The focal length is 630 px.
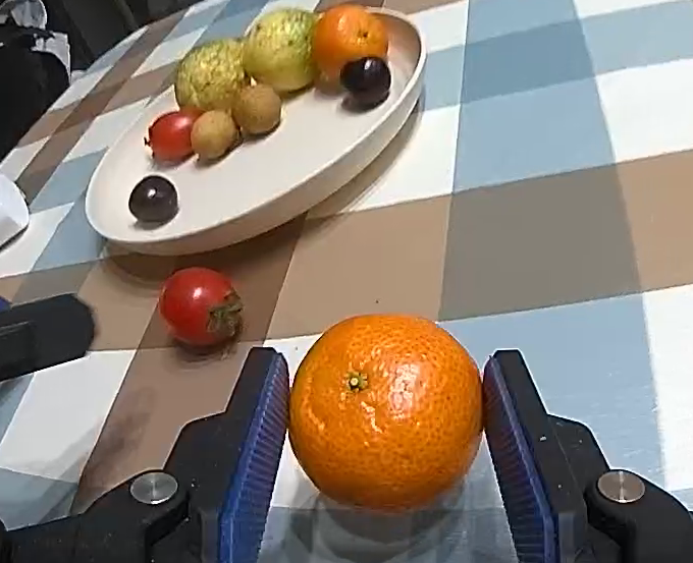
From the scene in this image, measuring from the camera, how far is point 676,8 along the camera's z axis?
0.872ft

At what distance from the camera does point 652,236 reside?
0.604ft

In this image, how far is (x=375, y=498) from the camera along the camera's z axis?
11.5 centimetres

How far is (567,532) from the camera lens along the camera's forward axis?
0.073 meters

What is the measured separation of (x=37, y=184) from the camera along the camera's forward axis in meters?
0.448

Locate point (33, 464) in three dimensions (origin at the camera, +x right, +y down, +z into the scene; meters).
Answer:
(-0.129, 0.078, 0.228)

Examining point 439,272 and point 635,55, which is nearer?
point 439,272

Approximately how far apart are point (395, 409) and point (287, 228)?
0.533ft

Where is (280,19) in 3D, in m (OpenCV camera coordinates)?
(-0.037, -0.143, 0.322)

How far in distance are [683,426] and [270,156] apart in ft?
0.767

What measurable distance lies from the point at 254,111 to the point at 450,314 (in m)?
0.172

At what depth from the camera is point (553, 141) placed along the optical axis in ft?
0.772

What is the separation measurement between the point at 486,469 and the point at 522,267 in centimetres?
7.2

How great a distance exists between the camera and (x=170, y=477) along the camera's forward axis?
0.083 meters

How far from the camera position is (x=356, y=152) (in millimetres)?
241

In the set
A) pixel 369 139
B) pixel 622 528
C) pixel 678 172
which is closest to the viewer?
pixel 622 528

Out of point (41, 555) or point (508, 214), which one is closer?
point (41, 555)

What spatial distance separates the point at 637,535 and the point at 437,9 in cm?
36.5

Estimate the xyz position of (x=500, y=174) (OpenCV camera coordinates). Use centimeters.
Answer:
(6.0, -4.1, 23.5)

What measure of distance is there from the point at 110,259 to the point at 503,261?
0.207 metres

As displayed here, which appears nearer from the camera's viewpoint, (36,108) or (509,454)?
(509,454)

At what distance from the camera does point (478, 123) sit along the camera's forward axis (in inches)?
10.38

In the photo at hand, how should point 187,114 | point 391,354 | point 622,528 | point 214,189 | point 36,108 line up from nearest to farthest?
point 622,528, point 391,354, point 214,189, point 187,114, point 36,108
